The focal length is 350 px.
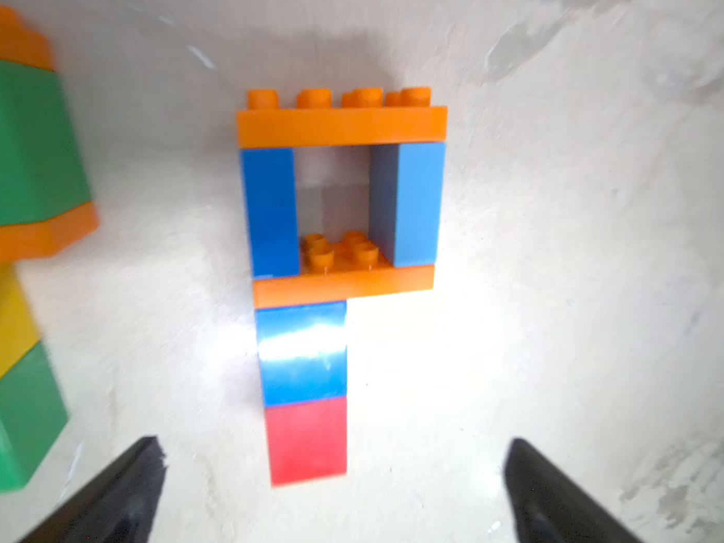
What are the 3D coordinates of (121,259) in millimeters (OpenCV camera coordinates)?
(-89, -4, 122)

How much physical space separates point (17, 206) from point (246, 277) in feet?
0.232

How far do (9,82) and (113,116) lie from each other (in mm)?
28

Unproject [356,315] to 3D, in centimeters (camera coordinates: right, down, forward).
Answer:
(-0.3, 1.8, 15.5)

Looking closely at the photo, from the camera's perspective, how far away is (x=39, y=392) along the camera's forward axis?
0.121 meters

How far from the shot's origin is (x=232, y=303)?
0.139 m

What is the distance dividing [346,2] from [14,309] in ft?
0.492

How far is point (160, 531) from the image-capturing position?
17.2 centimetres

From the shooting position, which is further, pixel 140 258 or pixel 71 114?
pixel 140 258

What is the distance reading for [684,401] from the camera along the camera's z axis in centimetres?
23.7

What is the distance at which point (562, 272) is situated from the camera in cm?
17.6

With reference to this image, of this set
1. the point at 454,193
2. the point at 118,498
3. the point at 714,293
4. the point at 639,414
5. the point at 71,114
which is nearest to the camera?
the point at 118,498

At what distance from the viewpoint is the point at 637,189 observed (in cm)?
16.9

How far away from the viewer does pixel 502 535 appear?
0.787 feet

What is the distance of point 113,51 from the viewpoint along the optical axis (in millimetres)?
100

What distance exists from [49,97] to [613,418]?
1.000 feet

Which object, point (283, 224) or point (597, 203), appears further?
point (597, 203)

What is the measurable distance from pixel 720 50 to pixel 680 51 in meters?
0.020

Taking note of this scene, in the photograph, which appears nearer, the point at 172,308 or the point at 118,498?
the point at 118,498

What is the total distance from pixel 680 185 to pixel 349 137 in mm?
169

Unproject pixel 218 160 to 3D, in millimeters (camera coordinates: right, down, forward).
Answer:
(-51, -37, 119)

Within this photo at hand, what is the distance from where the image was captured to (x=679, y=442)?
9.93 inches

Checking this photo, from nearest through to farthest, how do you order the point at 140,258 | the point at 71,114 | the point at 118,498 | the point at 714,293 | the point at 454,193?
the point at 118,498, the point at 71,114, the point at 140,258, the point at 454,193, the point at 714,293
